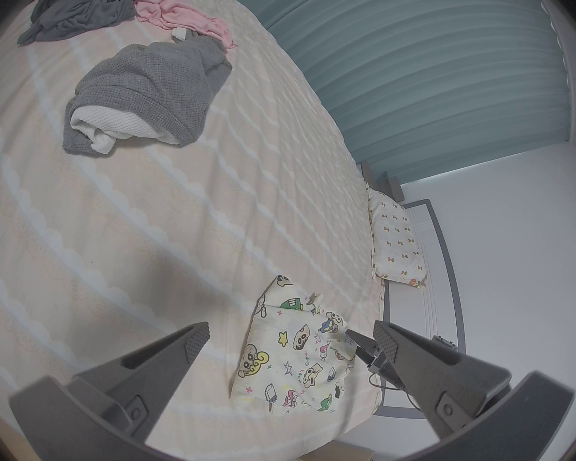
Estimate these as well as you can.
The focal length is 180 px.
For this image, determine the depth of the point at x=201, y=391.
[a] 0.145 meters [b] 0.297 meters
[a]
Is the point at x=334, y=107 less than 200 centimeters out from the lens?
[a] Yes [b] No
[a]
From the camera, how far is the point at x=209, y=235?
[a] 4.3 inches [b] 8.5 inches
[b]
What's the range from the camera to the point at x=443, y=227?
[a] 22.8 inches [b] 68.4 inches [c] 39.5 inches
[c]
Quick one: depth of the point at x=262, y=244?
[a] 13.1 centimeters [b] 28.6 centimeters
[b]
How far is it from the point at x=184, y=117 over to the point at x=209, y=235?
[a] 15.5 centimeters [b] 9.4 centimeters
[a]
